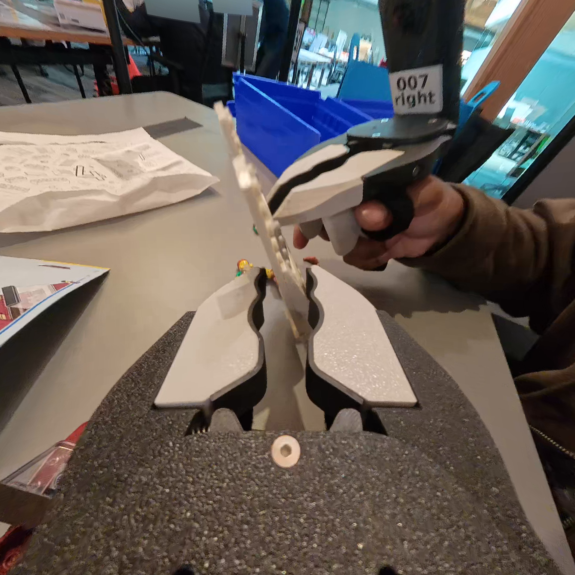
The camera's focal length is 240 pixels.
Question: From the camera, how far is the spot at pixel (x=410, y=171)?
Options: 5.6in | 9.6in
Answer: 5.6in

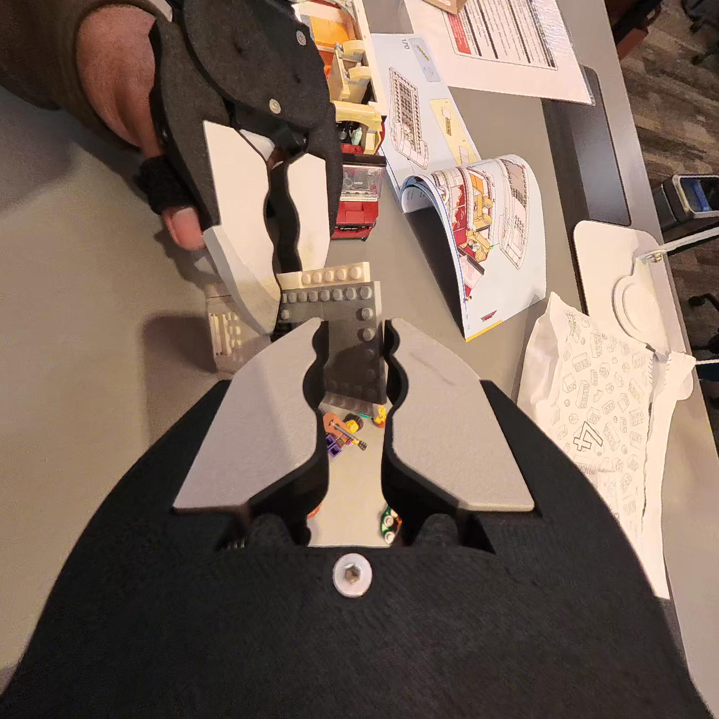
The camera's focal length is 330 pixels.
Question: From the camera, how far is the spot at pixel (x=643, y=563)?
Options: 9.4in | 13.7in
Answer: 13.7in

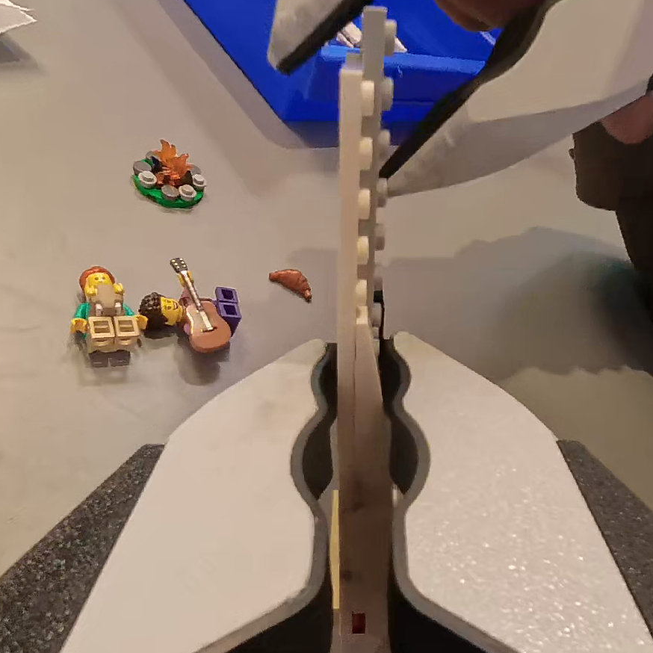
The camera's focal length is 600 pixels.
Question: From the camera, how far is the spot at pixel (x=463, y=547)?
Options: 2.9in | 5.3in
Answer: 2.9in

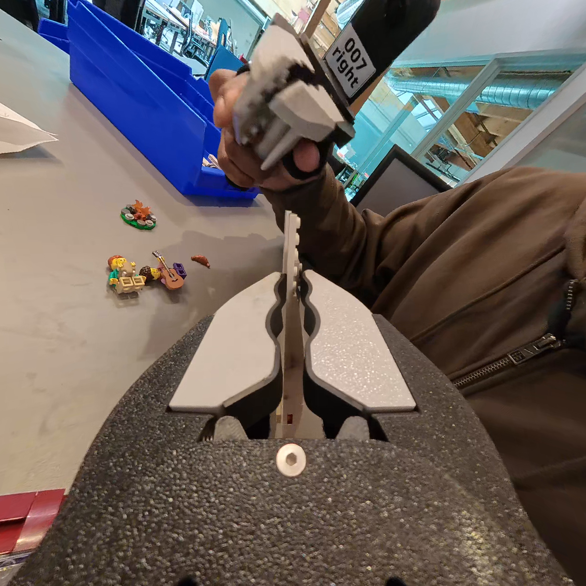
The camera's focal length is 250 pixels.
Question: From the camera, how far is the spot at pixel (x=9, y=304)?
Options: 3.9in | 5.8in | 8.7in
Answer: 5.8in

